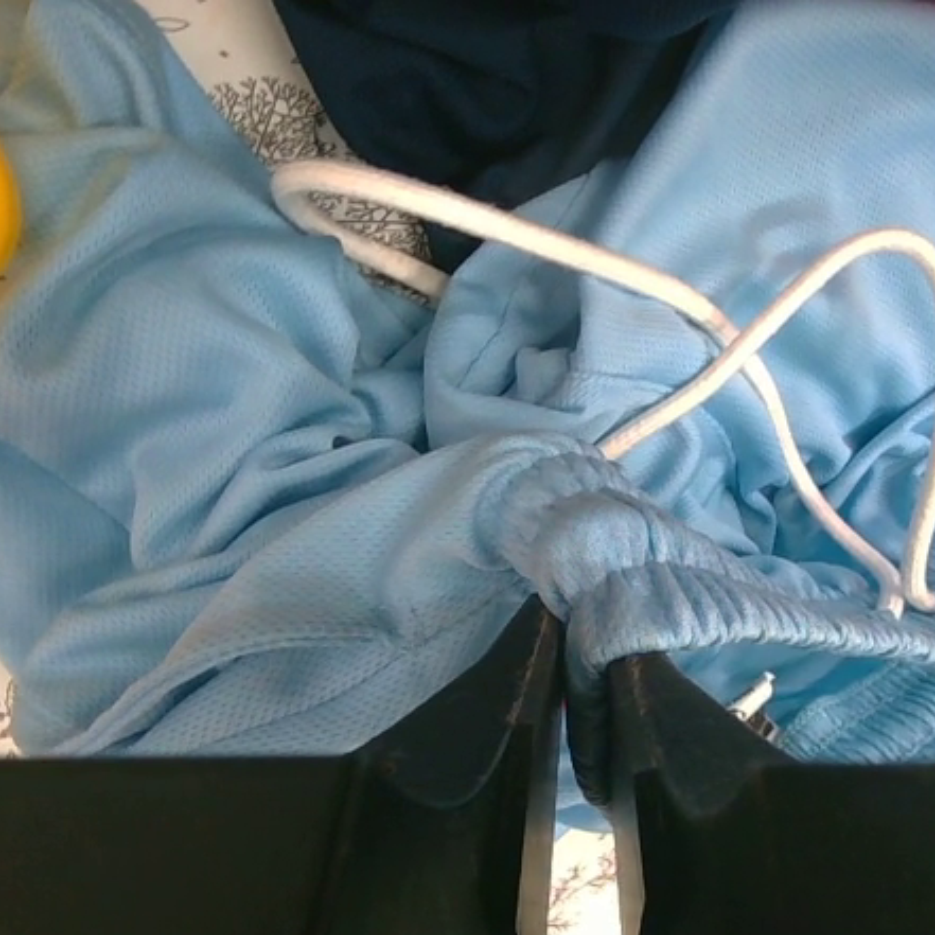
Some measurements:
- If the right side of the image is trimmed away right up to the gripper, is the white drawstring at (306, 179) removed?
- no
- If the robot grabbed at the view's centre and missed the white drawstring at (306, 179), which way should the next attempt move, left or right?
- left
